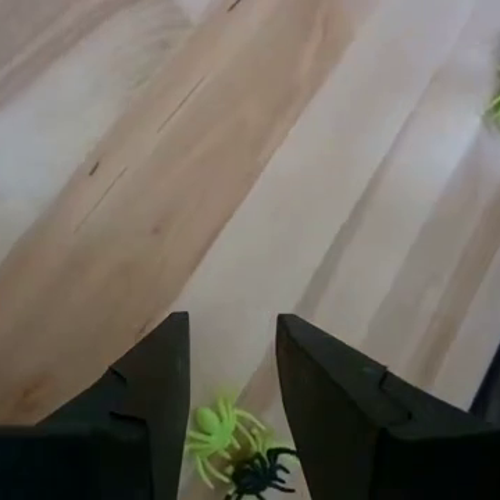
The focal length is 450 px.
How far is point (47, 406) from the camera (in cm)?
10.5
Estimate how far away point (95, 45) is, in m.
0.095
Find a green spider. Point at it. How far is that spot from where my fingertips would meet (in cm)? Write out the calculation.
Where the fingertips would meet: pixel (236, 332), depth ~ 11.0 cm
Green spider: pixel (210, 442), depth ~ 13.7 cm
Forward = object depth - fingertip depth = 13.7 - 11.0 = 2.7 cm
Right of the fingertips ~ -0.5 cm
Down from the fingertips ~ 3.8 cm
Distance = sqrt(forward**2 + right**2 + down**2) = sqrt(2.7**2 + (-0.5)**2 + 3.8**2) = 4.7 cm
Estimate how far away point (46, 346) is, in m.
0.102
